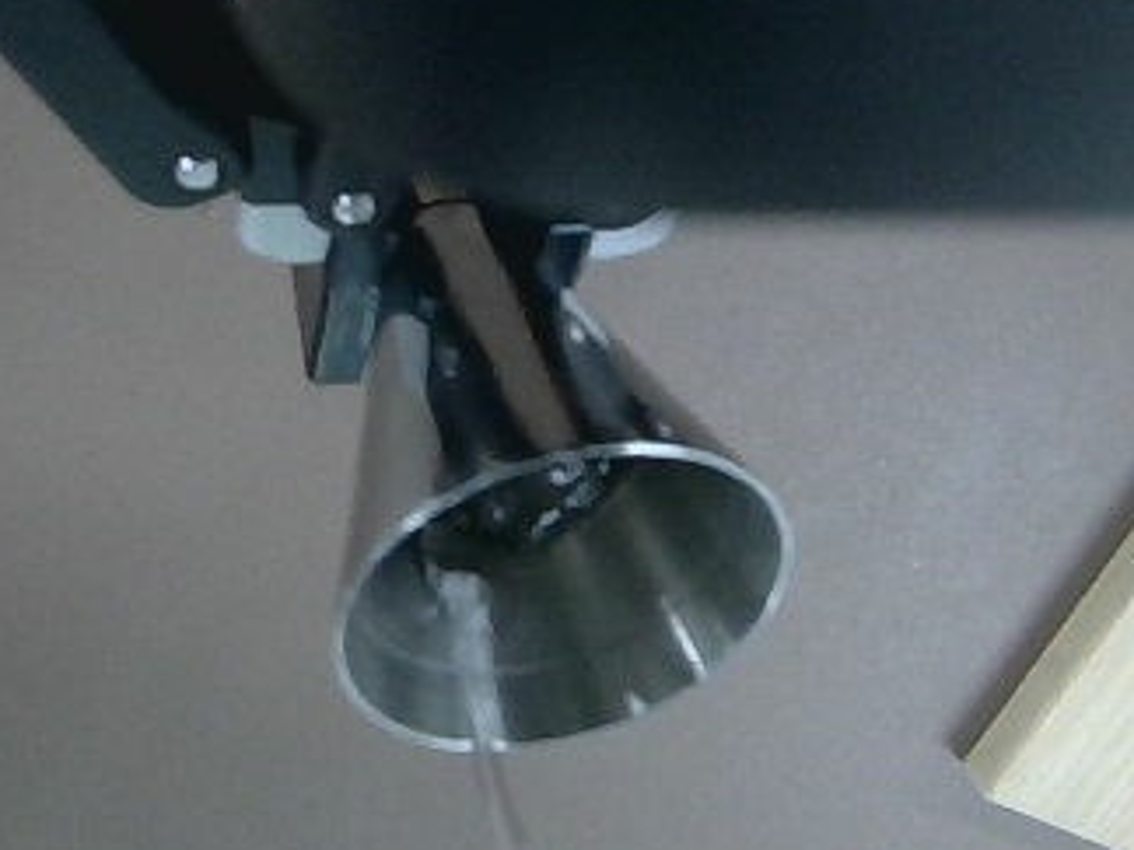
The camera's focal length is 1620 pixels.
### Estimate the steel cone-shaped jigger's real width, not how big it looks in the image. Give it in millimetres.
45 mm

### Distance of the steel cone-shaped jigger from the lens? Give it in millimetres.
157 mm

